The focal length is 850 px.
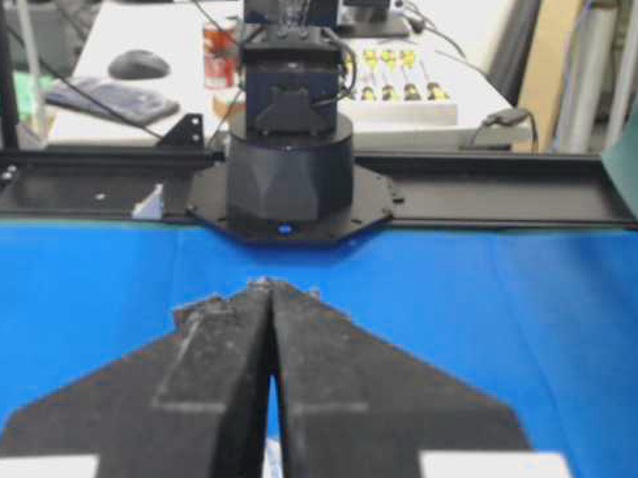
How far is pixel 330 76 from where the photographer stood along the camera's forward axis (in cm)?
75.3

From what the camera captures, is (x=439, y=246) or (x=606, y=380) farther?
(x=439, y=246)

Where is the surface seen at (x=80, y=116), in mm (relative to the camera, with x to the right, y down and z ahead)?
(-338, -174, 1196)

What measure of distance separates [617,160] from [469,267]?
0.262m

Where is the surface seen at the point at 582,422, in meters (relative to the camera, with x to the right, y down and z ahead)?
(0.175, 0.122, 0.567)

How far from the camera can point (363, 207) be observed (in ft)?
2.708

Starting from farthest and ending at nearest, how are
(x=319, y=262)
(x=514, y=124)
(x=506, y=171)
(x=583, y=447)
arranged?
(x=514, y=124), (x=506, y=171), (x=319, y=262), (x=583, y=447)

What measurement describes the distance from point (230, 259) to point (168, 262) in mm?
53

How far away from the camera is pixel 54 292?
68.3 cm

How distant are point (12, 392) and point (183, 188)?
355mm

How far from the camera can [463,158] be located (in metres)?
0.937

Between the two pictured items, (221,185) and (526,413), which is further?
(221,185)

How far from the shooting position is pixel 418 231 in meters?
0.803

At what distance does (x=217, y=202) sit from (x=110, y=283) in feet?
0.532

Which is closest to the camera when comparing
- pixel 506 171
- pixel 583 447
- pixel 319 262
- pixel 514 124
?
pixel 583 447

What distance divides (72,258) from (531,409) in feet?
1.330

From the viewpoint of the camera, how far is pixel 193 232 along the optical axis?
0.786 m

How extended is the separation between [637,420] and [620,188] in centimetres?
36.8

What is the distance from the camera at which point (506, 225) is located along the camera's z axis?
2.690ft

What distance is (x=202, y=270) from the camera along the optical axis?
723 mm

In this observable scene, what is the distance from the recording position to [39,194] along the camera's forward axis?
2.822ft

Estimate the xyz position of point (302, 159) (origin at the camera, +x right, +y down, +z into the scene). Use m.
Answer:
(-0.015, -0.072, 0.767)

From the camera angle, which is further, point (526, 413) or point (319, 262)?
point (319, 262)
